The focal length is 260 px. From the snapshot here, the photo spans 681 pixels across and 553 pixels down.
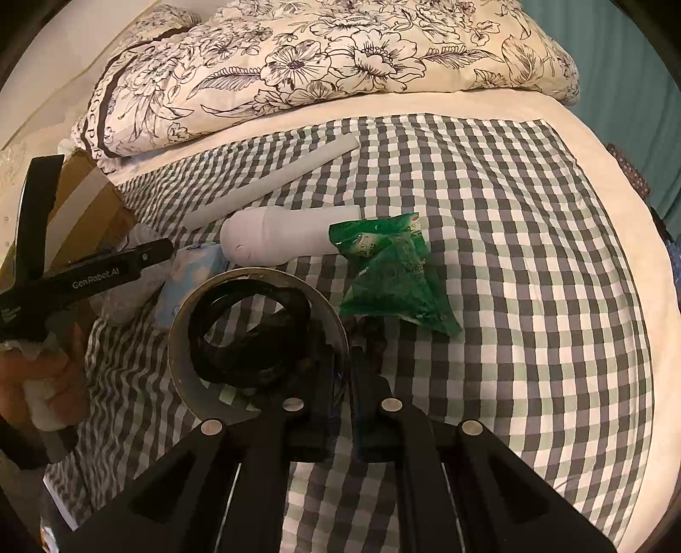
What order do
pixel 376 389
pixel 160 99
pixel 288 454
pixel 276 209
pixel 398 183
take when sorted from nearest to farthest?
pixel 288 454, pixel 376 389, pixel 276 209, pixel 398 183, pixel 160 99

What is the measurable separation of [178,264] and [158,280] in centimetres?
3.1

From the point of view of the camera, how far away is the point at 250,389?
142 mm

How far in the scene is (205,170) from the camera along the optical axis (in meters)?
0.296

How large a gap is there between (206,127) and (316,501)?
0.500 m

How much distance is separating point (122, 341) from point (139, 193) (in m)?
0.288

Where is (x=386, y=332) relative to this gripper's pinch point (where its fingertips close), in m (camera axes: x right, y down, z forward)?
(0.025, -0.010, 0.018)

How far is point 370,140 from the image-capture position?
22.9 centimetres

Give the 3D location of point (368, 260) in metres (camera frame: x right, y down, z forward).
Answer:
(0.015, -0.013, 0.142)

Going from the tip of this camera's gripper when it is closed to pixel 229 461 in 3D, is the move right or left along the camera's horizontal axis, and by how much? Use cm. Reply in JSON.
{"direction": "left", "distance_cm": 3.2}

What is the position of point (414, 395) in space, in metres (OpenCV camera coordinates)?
(0.039, 0.058, 0.127)

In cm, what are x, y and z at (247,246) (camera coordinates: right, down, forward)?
(-6.2, -2.6, 16.6)

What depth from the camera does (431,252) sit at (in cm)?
16.3

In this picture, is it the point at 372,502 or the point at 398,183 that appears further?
the point at 398,183

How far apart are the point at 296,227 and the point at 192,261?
0.305 feet

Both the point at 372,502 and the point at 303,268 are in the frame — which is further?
the point at 303,268

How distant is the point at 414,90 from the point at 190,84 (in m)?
0.357

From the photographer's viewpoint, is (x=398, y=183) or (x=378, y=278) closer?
(x=378, y=278)

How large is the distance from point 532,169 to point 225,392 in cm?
30.4

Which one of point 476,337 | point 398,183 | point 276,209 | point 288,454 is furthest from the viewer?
point 398,183

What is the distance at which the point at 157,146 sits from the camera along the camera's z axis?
36.6 centimetres

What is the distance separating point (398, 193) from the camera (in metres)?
0.193

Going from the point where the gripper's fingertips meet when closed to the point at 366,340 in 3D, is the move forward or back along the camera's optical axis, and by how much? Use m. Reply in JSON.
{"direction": "forward", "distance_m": 0.019}

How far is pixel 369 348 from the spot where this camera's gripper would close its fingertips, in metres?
0.022

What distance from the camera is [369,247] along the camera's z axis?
0.467 ft

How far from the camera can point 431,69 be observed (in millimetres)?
262

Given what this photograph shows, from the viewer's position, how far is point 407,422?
0.216ft
